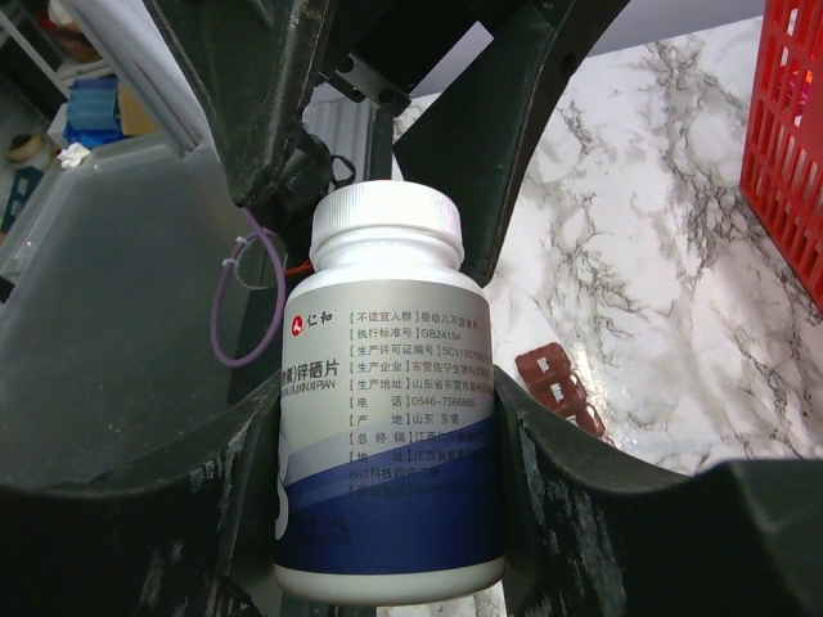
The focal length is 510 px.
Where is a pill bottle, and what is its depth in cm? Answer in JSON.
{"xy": [387, 424], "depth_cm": 9.6}
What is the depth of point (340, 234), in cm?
11.4
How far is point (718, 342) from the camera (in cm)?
40.1
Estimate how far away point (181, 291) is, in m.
0.598
